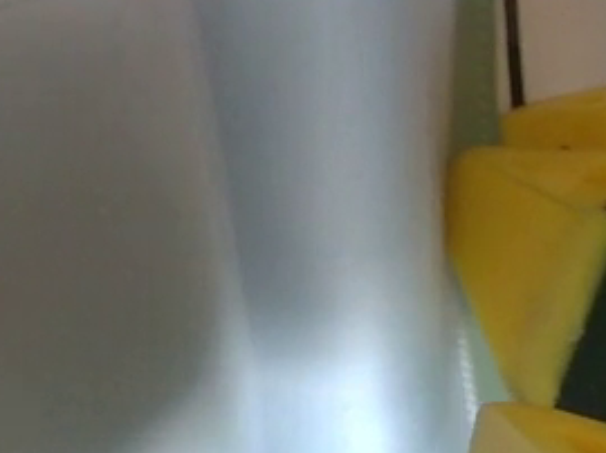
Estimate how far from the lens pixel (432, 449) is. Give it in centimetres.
I'd say 14.8cm.
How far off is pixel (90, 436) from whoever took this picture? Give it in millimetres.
I'd say 107mm.
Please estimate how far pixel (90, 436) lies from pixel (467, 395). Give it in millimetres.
roughly 75mm
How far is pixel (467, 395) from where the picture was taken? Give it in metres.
It's about 0.160m away.
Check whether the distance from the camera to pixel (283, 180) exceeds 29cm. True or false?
False
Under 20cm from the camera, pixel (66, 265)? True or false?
True
